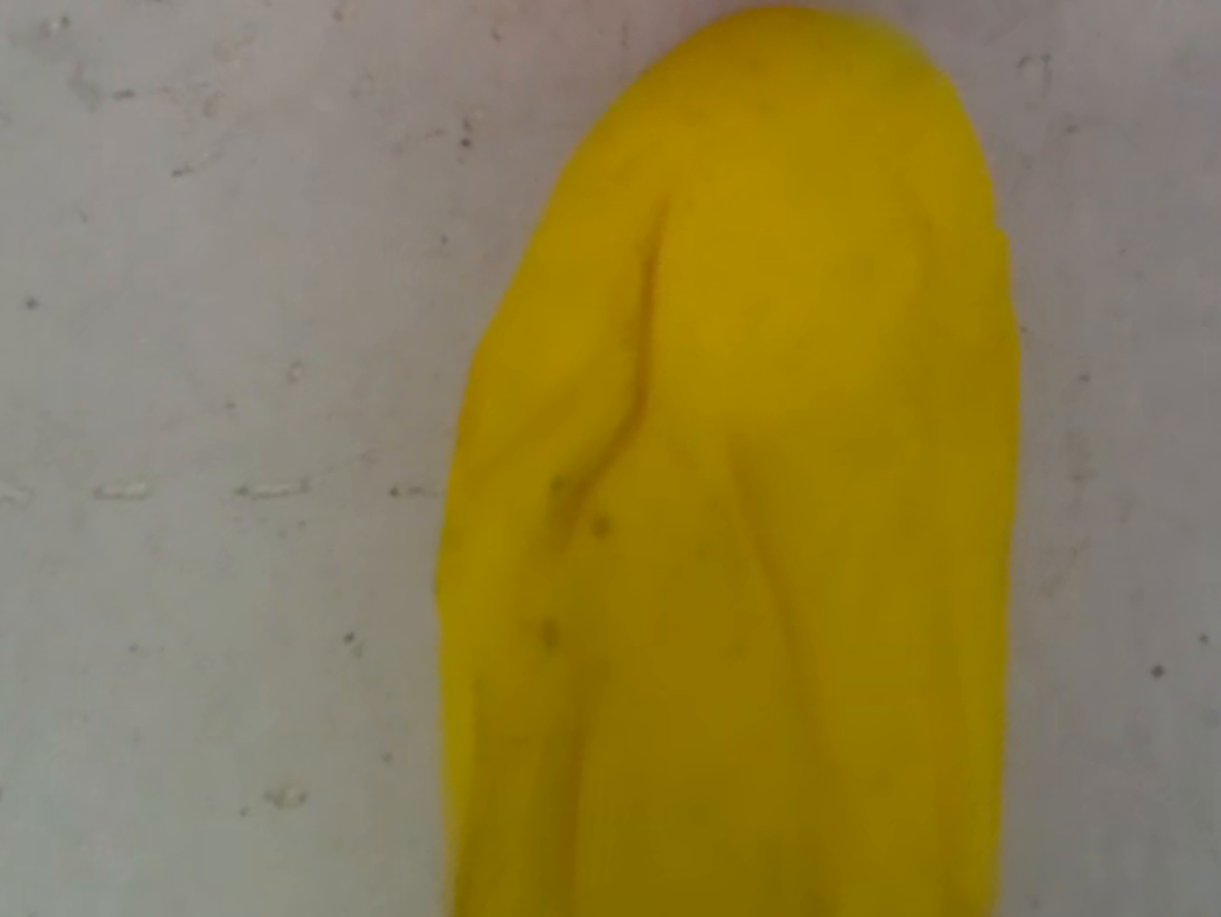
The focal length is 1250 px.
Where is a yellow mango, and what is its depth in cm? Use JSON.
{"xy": [733, 439], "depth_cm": 8.5}
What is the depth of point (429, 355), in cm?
12.7
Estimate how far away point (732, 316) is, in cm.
8.8
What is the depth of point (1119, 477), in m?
0.128
